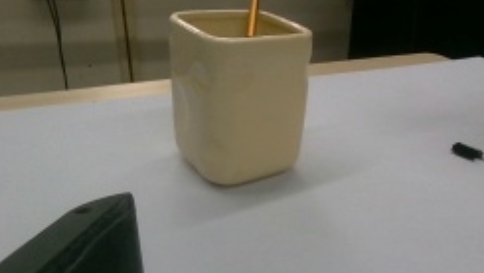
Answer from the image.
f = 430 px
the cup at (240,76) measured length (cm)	13.6
